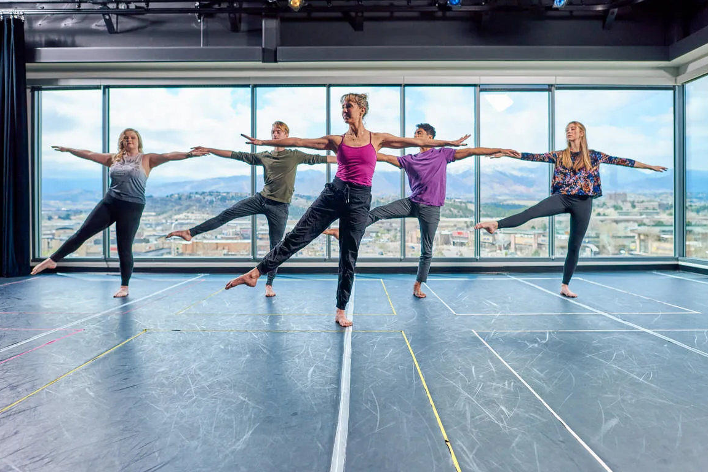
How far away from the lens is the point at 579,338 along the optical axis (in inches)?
107

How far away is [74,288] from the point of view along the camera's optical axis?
480 cm

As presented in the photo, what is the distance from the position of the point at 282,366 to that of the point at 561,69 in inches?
242

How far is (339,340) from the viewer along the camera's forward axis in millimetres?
2671

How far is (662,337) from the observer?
2.75 meters

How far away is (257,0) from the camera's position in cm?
565

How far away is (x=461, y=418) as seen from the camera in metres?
1.63

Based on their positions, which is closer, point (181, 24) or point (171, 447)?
point (171, 447)

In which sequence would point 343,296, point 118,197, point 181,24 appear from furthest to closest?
point 181,24 → point 118,197 → point 343,296

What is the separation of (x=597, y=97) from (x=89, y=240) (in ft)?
27.2

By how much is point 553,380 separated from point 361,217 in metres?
1.54

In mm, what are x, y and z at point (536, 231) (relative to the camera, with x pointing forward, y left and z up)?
(6449, -2874, 72)

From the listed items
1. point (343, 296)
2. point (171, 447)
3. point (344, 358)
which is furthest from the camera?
point (343, 296)

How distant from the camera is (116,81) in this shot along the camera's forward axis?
249 inches

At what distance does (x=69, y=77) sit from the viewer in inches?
250

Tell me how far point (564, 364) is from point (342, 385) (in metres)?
1.24

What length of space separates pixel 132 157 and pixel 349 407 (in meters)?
3.70

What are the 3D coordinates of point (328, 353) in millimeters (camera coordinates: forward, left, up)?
(2425, 154, -695)

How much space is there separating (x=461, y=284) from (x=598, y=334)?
2.29m

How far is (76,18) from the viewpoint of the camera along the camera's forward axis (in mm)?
6290

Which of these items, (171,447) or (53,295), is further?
(53,295)

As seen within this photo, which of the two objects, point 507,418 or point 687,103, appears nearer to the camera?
point 507,418

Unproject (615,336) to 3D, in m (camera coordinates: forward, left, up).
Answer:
(2.78, -1.77, -0.68)
